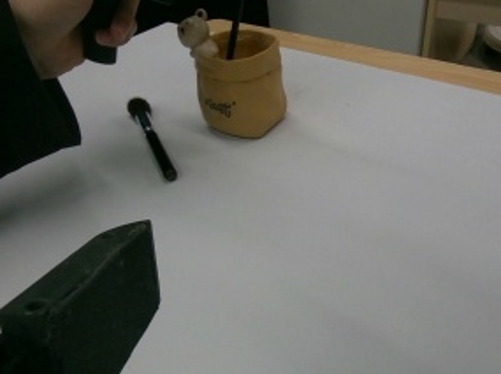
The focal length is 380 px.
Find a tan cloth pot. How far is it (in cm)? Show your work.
Location: (239, 83)
Edges: (197, 88), (281, 81)
Size in the image = √((281 - 197)² + (88 - 81)²) = 84 px
Actual size ≈ 7.7 cm
Distance from the camera = focal length · actual size / size in the image = 380 · 7.7 / 84 = 34.8 cm
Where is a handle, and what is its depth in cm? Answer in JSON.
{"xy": [102, 55], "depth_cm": 29.3}
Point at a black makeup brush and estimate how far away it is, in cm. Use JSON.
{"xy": [139, 109], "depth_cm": 40.0}
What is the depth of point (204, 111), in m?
0.363
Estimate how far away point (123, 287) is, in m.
0.073
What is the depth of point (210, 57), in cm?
31.6
